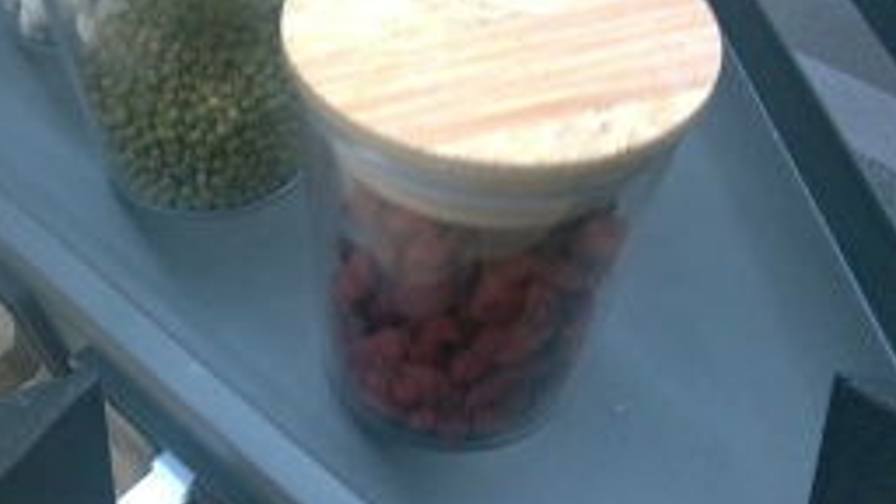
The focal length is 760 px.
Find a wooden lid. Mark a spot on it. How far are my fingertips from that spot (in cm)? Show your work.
Where the fingertips would meet: pixel (454, 394), depth ≈ 11.2 cm
Wooden lid: pixel (505, 50), depth ≈ 11.6 cm
Ahead = object depth - fingertip depth = 11.6 - 11.2 = 0.4 cm
Right of the fingertips ≈ 0.8 cm
Down from the fingertips ≈ -5.2 cm
Straight-line distance = sqrt(ahead^2 + right^2 + down^2) = sqrt(0.4^2 + 0.8^2 + (-5.2)^2) = 5.3 cm
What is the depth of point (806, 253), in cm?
20.2
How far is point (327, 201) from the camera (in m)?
0.127
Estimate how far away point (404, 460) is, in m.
0.166
